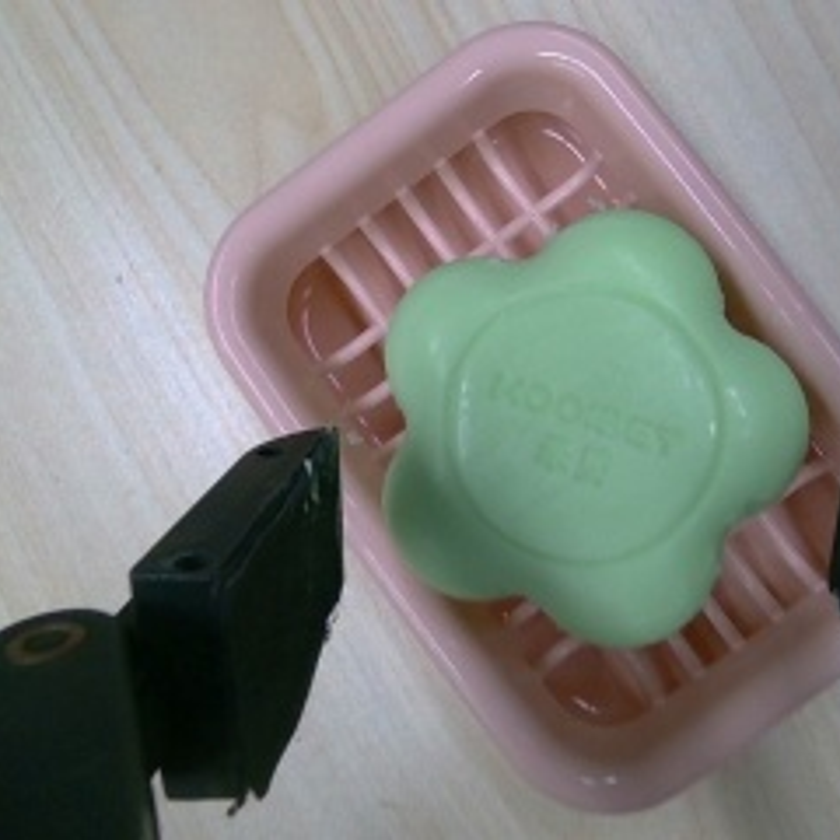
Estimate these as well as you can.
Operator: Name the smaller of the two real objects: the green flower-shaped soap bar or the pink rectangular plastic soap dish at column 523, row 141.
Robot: green flower-shaped soap bar
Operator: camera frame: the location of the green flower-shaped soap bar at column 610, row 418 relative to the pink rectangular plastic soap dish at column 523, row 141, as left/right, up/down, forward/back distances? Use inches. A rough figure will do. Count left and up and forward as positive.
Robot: (0, -2, -1)
